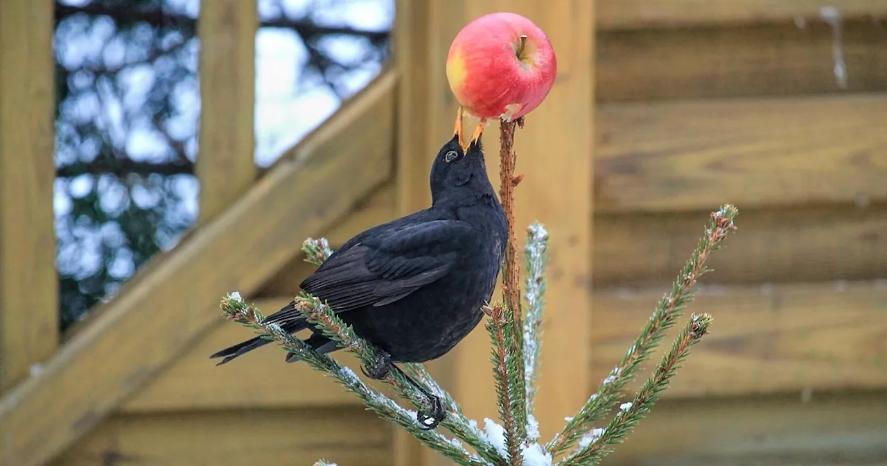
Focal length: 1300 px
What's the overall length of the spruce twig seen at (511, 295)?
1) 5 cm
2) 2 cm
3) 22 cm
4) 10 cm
3
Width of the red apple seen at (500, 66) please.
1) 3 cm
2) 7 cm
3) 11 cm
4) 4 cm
2
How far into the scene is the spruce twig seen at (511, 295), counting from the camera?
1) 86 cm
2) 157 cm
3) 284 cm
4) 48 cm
1
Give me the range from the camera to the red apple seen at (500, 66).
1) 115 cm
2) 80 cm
2
